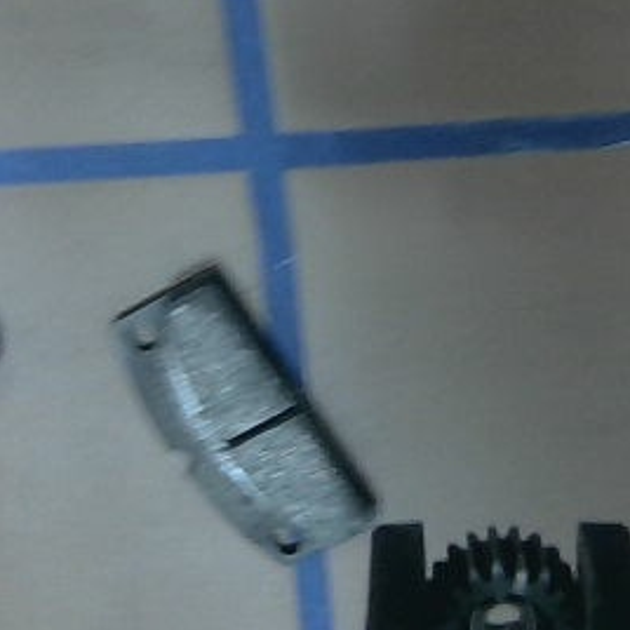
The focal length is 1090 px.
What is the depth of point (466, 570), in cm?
14.3
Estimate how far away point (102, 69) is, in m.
0.284
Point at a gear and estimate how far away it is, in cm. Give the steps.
Pixel: (520, 598)
Edges: (433, 618), (579, 618)
Size in the image = 579 - 433 = 146 px
Real size: about 1.8 cm
Distance from the camera = focal length * real size / size in the image = 1090 * 1.8 / 146 = 13.4 cm
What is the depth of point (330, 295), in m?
0.306
